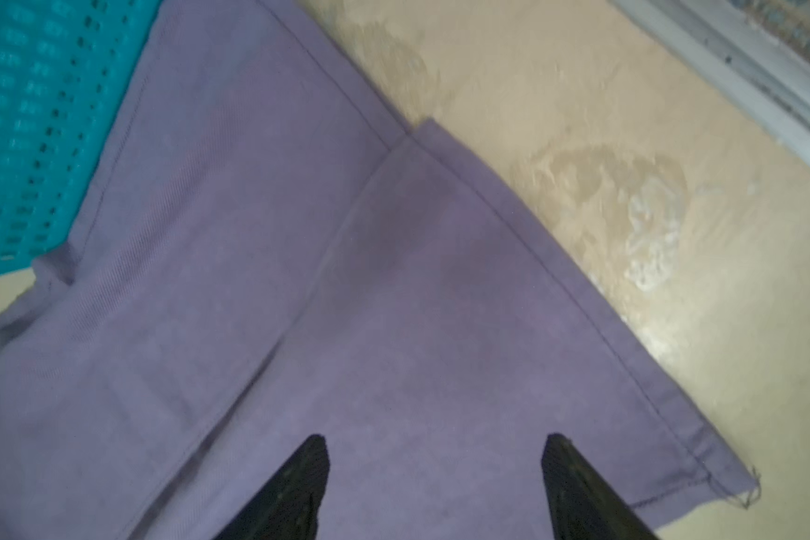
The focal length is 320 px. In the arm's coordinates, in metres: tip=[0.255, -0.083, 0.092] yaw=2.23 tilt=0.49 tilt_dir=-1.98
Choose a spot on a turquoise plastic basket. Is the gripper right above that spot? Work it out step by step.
Turquoise plastic basket: pixel (64, 47)
Going straight down, the gripper lands at: (472, 372)
Offset right in the image ~ -0.216 m
Offset up in the image ~ 0.162 m
Image right, in the arm's axes = (cos(yaw), sin(yaw)) = (cos(2.23), sin(2.23)) = (-0.612, 0.790)
Image up, in the arm's axes = (-sin(yaw), cos(yaw)) = (-0.790, -0.612)
Move = offset right * image right + offset up * image up = -0.216 * (-0.612, 0.790) + 0.162 * (-0.790, -0.612) = (0.004, -0.270) m
New position = tip + move = (0.255, -0.083) + (0.004, -0.270) = (0.259, -0.353) m
Distance to move = sqrt(0.004**2 + (-0.270)**2) = 0.270 m
Lined up (within 0.02 m)? 0.270 >= 0.02, so no
